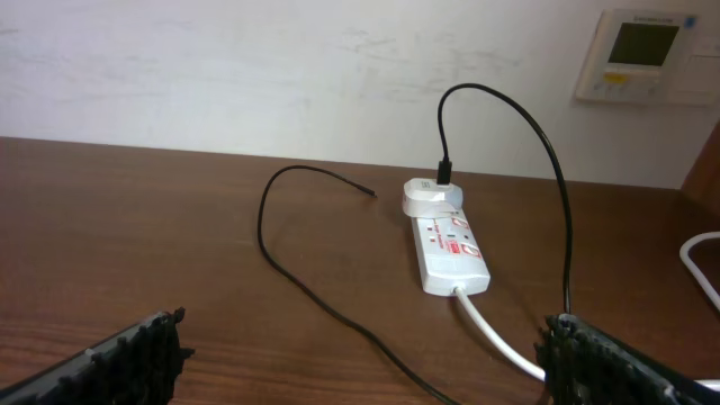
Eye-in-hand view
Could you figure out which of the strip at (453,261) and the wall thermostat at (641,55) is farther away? My answer is the wall thermostat.
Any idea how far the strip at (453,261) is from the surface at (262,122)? Around 39.3 cm, point to point.
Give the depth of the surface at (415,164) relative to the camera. It's 62.5 cm away.
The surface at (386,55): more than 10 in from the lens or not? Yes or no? Yes.
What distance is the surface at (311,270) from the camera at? Somewhere near 37.8 cm.
